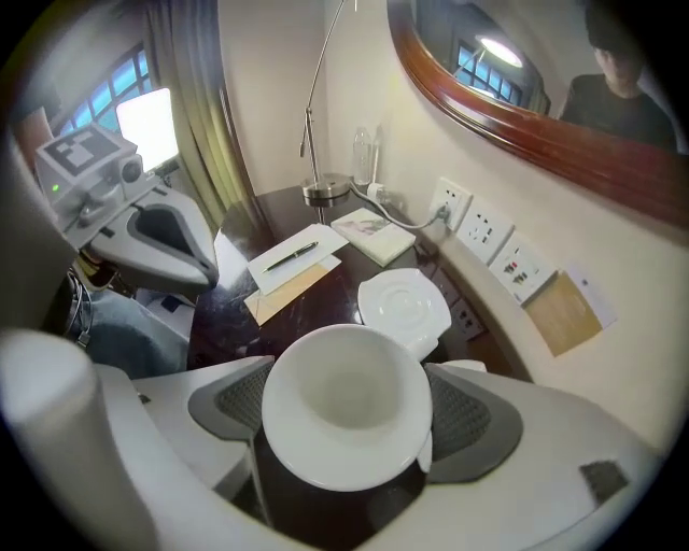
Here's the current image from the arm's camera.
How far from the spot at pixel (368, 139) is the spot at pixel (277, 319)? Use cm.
about 60.6 cm
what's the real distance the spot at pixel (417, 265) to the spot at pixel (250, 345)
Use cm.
about 34.2 cm
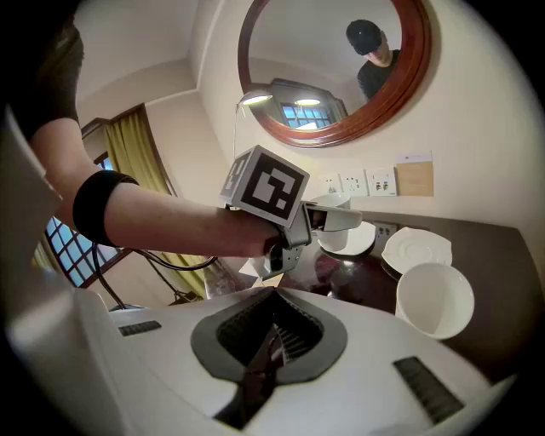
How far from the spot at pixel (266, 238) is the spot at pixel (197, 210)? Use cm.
about 9.0 cm
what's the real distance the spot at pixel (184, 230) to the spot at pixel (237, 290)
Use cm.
about 25.5 cm
